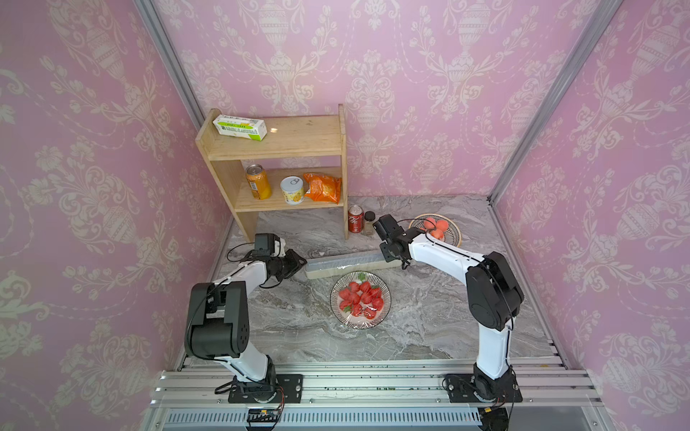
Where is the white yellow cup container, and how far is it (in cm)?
(293, 189), 88.0 cm
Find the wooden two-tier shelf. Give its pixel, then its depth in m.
(224, 154), 0.745 m
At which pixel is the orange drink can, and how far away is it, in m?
(259, 180), 0.855 m
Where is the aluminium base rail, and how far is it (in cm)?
(418, 390), 76.6 cm
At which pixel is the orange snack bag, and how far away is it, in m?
(321, 188), 0.898 m
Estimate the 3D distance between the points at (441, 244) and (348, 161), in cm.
61.9
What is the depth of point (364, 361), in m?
0.803
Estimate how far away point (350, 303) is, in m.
0.865
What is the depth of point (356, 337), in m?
0.846
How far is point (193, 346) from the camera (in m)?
0.459
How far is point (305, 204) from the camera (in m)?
0.922
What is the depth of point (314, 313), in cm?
89.6
